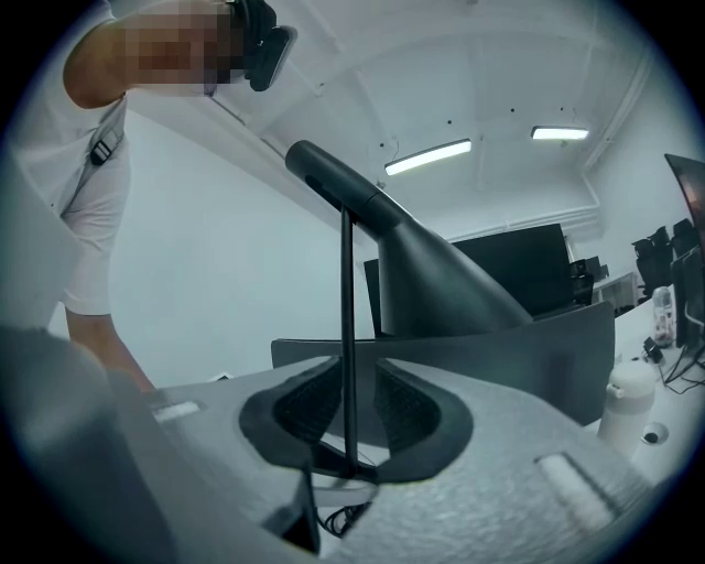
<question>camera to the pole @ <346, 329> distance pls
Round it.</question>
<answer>It's about 14 cm away.</answer>
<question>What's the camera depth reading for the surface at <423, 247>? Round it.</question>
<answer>The surface at <423, 247> sits about 13 cm away.</answer>
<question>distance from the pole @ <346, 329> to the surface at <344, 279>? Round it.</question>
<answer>Straight line: 4 cm.</answer>
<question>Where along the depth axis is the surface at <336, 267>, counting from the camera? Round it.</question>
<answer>Depth: 266 cm.</answer>
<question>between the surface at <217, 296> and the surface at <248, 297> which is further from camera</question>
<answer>The surface at <248, 297> lies farther out.</answer>
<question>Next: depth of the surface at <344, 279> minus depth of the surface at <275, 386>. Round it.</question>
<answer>It's 9 cm farther away.</answer>
